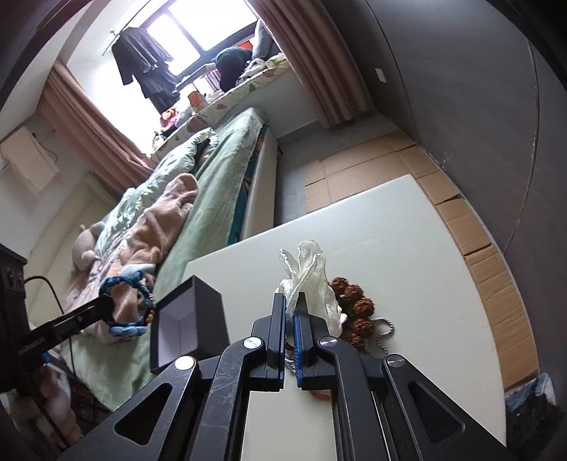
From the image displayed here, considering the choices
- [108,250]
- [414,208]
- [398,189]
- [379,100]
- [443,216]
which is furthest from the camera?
[379,100]

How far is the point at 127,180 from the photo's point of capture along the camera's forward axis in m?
1.72

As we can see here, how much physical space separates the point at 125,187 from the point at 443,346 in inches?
100.29

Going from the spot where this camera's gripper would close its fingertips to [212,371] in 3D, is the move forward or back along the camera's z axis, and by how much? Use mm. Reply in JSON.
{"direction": "back", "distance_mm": 68}

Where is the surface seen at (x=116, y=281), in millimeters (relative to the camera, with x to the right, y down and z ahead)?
(-158, 34, 154)

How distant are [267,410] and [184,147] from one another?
1030 millimetres

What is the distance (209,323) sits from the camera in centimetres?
24.1

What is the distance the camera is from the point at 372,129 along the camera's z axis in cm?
120.5

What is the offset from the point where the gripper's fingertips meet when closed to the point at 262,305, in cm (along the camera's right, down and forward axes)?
(-3.1, 3.9, 13.4)

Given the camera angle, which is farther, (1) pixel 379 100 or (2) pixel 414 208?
(1) pixel 379 100

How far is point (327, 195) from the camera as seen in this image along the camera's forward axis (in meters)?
1.04

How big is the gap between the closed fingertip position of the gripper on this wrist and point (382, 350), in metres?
0.10

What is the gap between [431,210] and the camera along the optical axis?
0.21 m

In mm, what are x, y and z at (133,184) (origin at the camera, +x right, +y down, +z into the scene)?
(-1566, -601, 1765)

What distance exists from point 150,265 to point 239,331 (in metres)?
0.34

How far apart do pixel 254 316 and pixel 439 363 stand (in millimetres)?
211

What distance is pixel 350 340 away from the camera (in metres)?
0.17

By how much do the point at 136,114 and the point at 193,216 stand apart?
85.26 inches

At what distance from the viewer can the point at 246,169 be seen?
91.4 cm

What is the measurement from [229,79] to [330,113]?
913 millimetres

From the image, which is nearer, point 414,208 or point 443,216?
point 414,208

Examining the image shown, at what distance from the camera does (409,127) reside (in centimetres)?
91.8

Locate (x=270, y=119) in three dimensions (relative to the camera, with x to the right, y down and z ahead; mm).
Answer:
(-126, -962, 1491)

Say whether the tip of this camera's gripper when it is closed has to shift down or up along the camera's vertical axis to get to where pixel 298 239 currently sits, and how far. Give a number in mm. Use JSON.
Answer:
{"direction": "up", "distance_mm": 43}

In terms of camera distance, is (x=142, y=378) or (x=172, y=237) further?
(x=172, y=237)

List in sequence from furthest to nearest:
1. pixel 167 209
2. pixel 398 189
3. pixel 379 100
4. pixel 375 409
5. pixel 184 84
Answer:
pixel 184 84 → pixel 379 100 → pixel 167 209 → pixel 398 189 → pixel 375 409

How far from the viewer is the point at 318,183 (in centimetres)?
113.3
